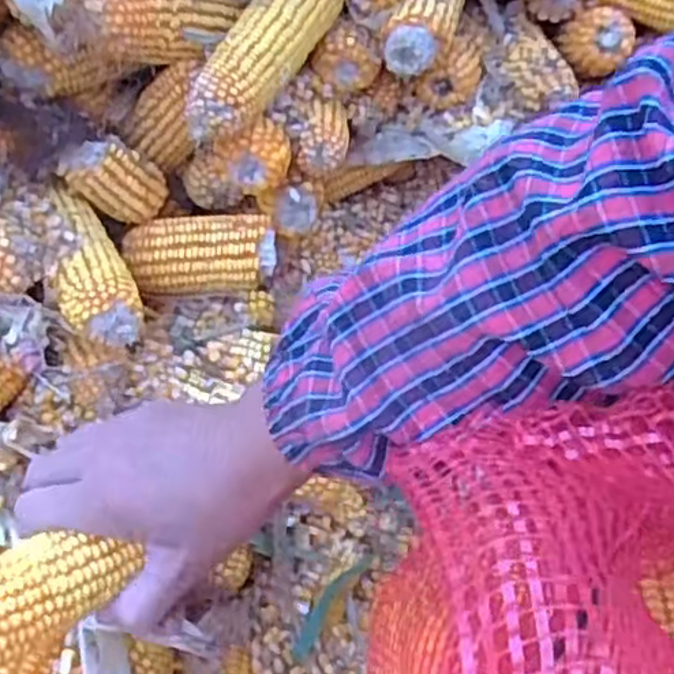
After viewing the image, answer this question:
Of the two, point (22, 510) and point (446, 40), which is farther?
point (446, 40)

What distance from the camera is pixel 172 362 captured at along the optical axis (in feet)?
1.840

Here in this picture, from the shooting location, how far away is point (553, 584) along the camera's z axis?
21.1 centimetres

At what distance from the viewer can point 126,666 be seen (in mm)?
458

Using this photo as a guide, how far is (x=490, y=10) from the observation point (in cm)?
64.3

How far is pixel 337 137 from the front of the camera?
56.7 cm

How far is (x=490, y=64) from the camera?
62.7cm

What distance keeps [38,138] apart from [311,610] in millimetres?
344

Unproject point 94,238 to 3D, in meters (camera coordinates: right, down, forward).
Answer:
(-0.150, -0.062, 0.522)

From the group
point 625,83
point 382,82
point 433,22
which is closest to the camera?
point 625,83

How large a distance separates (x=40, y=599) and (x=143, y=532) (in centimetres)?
5.1

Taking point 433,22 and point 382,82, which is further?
point 382,82

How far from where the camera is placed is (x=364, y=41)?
1.908 ft

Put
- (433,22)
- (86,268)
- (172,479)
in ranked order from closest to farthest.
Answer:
(172,479) → (86,268) → (433,22)

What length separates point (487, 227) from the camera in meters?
0.307

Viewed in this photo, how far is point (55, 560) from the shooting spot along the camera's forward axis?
378 millimetres

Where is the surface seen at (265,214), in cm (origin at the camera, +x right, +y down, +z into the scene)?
(-5.0, -8.5, 58.9)

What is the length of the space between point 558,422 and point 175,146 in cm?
37.7

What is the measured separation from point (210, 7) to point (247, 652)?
40.9 centimetres

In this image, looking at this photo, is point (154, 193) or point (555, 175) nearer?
point (555, 175)

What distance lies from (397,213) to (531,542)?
49.3 centimetres

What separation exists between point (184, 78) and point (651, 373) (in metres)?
0.362

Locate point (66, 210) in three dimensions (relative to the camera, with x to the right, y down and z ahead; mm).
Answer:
(-171, -80, 531)
